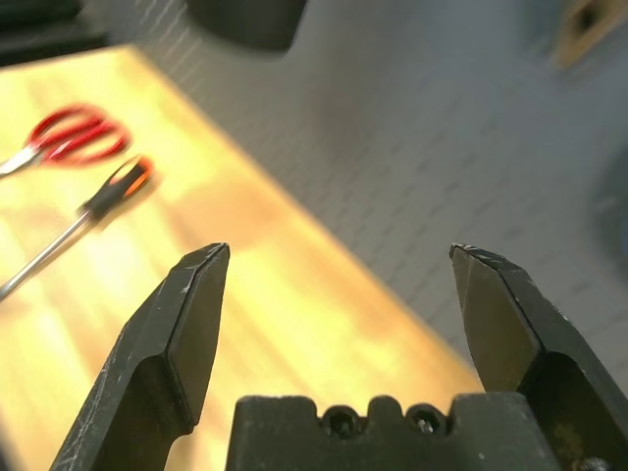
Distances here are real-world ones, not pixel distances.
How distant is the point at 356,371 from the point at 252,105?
10.48 inches

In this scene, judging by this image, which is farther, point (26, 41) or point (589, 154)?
point (26, 41)

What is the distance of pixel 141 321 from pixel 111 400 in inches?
0.78

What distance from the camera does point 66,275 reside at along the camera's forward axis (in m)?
0.316

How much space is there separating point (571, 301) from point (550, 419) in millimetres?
187

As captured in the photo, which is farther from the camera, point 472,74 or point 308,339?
point 308,339

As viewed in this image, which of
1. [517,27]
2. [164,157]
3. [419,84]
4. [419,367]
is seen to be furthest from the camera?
[164,157]

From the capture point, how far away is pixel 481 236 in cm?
25.8

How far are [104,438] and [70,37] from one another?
92.0 cm

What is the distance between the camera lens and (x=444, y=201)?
267 mm

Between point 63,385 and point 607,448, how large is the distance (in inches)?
11.92

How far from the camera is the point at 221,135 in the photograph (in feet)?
1.493

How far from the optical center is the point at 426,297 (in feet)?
1.048

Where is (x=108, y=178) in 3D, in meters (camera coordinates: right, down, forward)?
(-0.194, -0.055, 0.368)

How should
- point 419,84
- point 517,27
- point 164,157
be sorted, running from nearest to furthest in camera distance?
1. point 517,27
2. point 419,84
3. point 164,157

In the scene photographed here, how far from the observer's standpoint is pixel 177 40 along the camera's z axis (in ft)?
1.427

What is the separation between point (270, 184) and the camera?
1.383 ft

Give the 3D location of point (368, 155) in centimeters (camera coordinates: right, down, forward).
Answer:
(4.5, -6.2, 30.1)

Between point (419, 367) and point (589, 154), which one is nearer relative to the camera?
point (589, 154)

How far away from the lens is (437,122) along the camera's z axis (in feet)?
0.807

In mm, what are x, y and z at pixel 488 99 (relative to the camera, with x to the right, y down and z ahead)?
(100, -76, 217)

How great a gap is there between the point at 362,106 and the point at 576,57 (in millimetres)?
139

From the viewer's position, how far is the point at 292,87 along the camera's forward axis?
331mm
